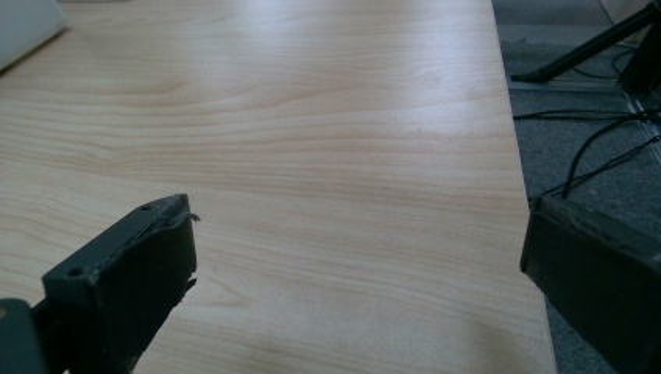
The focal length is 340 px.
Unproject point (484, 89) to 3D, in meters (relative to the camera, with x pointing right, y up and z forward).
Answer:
(0.085, 0.053, 0.185)

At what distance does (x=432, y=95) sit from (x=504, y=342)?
0.421 ft

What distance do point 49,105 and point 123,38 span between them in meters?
0.09

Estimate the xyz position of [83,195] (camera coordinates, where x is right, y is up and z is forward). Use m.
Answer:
(-0.120, -0.004, 0.164)

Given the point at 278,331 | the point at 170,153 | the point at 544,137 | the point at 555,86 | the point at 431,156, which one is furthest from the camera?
the point at 555,86

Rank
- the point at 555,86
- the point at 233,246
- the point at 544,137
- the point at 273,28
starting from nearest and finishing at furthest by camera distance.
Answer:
the point at 233,246 < the point at 273,28 < the point at 544,137 < the point at 555,86

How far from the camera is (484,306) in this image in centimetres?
11.0

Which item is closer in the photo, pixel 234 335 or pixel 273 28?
pixel 234 335

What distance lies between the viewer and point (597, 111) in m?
1.06

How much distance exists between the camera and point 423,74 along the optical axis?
0.20 metres

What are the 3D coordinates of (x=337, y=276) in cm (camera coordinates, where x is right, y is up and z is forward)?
(0.3, -3.3, 12.3)

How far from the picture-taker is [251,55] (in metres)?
0.24

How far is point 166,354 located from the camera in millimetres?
111

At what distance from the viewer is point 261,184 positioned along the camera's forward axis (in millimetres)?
156

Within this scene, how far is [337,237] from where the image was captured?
13.4 centimetres

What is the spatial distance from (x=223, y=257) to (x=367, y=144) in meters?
0.08

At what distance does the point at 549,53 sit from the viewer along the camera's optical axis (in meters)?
1.31

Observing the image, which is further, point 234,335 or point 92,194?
point 92,194

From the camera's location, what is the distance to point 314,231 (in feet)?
0.45

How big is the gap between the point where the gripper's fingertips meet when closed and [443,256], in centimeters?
3.9

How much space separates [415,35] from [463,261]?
0.17m

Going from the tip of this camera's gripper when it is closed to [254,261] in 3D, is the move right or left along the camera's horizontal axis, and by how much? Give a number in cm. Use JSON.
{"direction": "left", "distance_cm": 3.8}

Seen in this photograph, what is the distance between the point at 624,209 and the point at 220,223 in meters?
1.02

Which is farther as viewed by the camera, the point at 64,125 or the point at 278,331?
the point at 64,125

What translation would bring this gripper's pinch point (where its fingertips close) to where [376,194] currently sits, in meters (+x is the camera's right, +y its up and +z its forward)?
(0.011, 0.003, 0.033)

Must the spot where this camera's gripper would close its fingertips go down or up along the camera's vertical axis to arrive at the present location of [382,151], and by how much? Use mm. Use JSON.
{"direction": "up", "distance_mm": 23}

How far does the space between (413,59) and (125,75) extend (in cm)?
20.0
